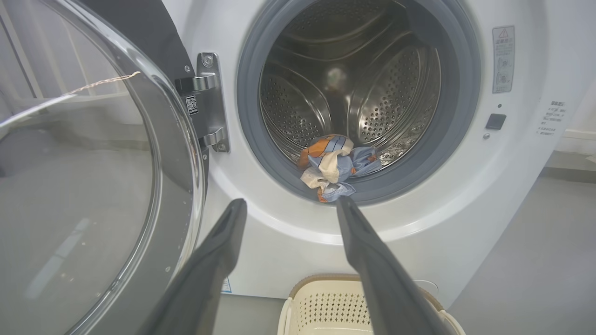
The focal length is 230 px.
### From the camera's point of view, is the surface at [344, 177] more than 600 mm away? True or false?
false

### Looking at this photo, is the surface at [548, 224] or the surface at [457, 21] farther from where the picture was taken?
the surface at [548, 224]

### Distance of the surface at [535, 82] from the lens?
278 mm

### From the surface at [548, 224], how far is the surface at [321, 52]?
1071 mm

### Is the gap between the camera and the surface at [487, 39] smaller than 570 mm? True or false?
true

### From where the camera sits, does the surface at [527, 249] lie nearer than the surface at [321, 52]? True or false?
false

